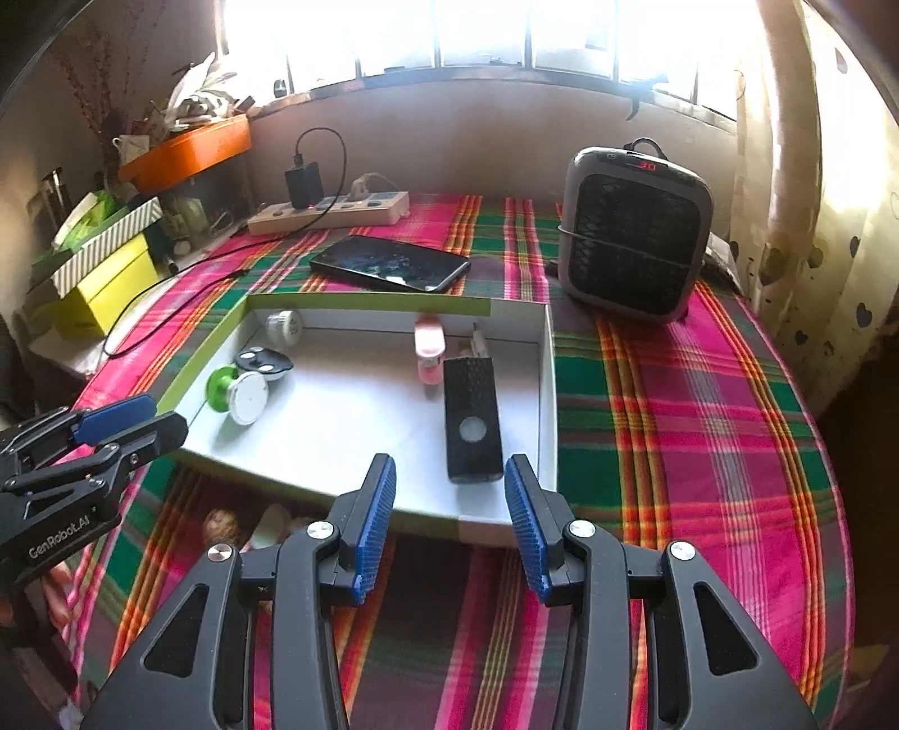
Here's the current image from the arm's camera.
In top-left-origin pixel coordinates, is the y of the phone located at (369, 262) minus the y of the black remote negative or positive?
negative
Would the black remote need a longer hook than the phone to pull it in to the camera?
no
